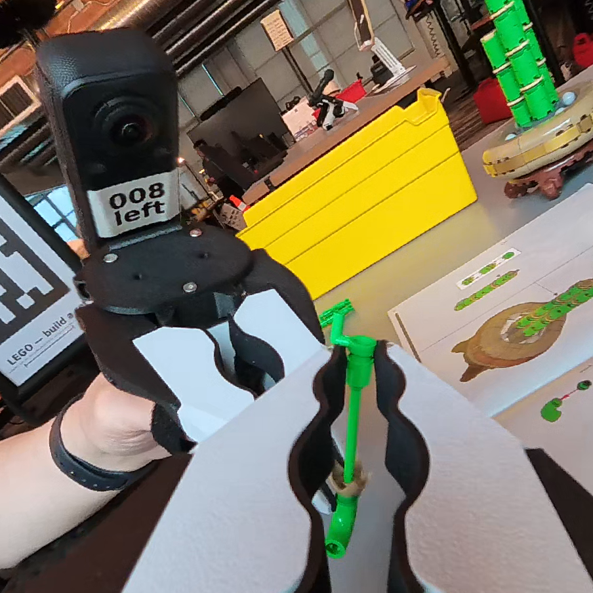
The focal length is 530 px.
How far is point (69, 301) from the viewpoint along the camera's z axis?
98.6 cm

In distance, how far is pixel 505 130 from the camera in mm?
459

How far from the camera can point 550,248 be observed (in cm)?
33.9

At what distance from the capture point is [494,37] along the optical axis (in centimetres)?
41.1

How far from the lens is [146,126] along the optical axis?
0.22 meters

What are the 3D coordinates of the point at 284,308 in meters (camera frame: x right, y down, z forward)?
(-0.003, 0.007, 0.229)

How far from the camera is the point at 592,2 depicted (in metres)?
2.99

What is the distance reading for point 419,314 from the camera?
0.38m

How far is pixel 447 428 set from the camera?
0.10 metres

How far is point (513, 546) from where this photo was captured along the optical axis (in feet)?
0.22
